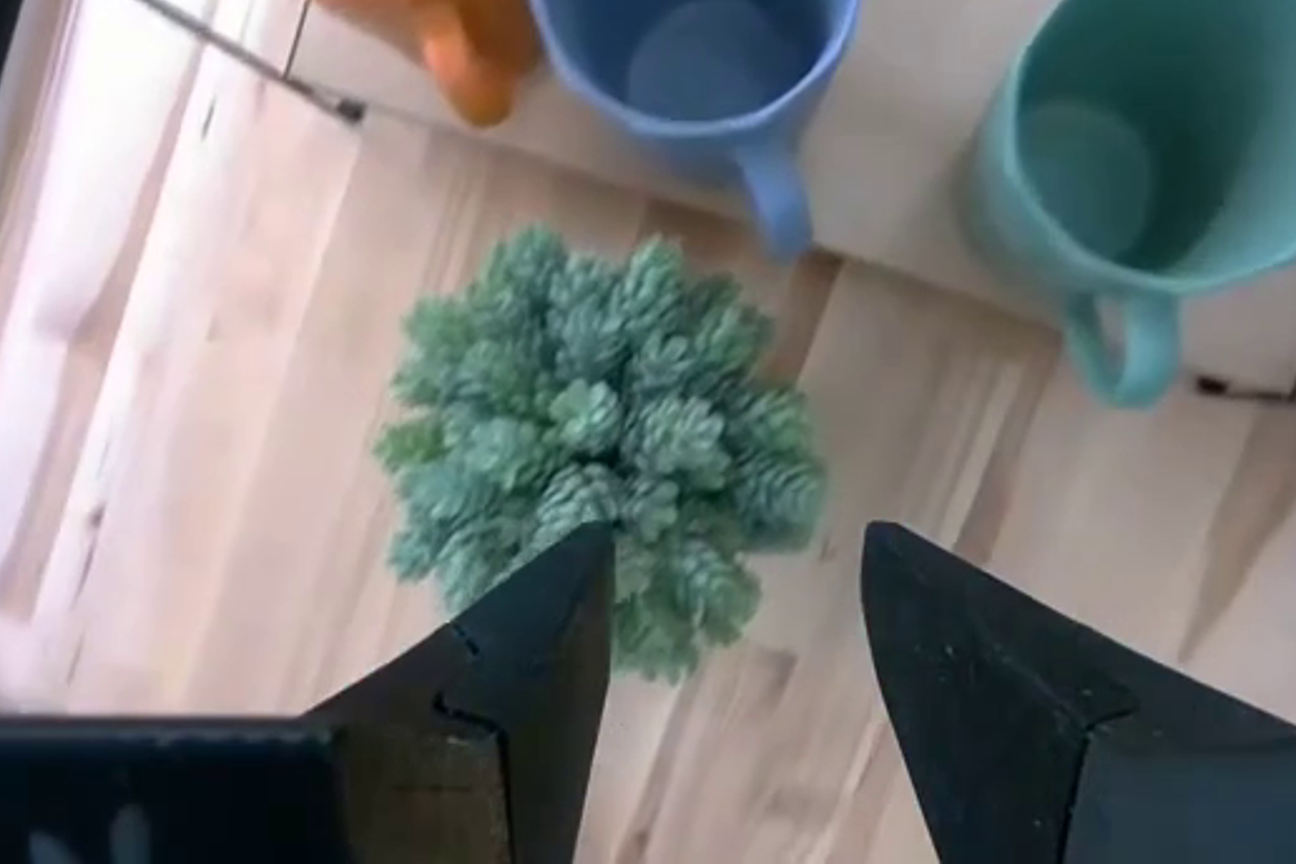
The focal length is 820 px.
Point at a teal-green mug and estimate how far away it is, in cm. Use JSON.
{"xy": [1174, 134], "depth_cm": 26.5}
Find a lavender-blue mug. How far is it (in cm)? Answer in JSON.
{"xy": [696, 51], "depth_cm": 30.1}
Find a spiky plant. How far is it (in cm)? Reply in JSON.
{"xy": [596, 450], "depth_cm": 23.1}
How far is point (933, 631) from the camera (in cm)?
8.4
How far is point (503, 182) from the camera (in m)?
0.361
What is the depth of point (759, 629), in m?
0.359
